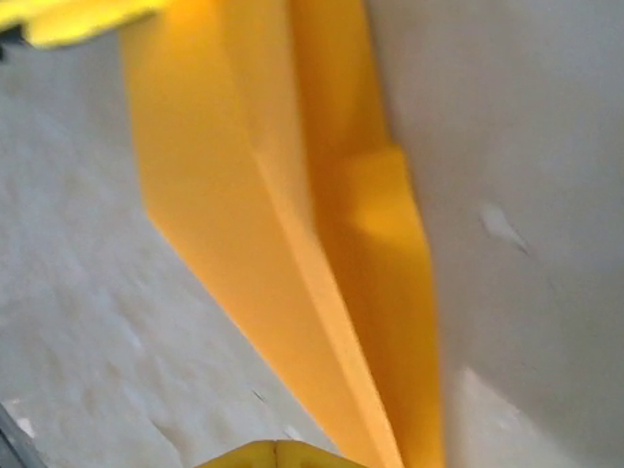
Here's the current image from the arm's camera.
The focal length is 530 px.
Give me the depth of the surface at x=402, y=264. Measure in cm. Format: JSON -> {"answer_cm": 12}
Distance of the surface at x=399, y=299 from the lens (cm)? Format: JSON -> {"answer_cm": 12}
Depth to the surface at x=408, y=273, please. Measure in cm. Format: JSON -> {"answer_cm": 12}
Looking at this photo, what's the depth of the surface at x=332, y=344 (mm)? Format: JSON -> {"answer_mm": 134}
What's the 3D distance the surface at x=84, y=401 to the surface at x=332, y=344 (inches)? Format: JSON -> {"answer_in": 6}
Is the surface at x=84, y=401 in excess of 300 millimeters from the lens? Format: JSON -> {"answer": false}
